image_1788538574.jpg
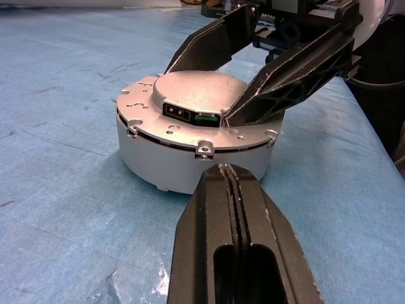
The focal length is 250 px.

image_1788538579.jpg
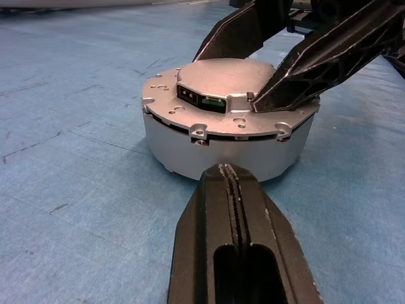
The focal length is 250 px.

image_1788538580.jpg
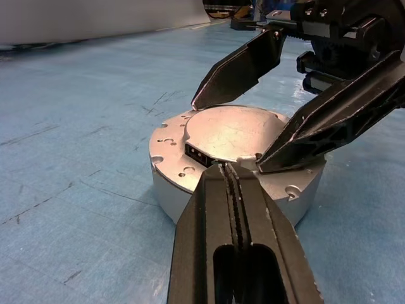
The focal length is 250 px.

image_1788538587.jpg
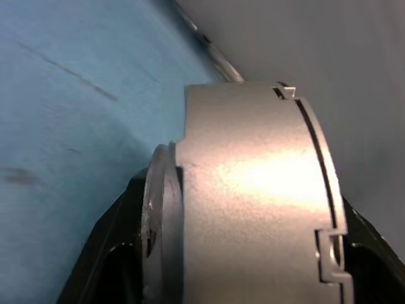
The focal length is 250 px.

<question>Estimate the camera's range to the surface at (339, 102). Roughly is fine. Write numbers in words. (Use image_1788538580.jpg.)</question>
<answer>ninety-nine millimetres</answer>
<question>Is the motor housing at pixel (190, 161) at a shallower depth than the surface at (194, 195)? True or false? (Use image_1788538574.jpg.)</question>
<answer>false</answer>
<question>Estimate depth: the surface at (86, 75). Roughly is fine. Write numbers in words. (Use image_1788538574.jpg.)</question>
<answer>two hundred forty-three millimetres</answer>
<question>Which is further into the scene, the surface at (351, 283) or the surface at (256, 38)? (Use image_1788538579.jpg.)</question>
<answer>the surface at (256, 38)</answer>
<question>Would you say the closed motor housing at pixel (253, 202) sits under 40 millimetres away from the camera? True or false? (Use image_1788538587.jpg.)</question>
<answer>false</answer>
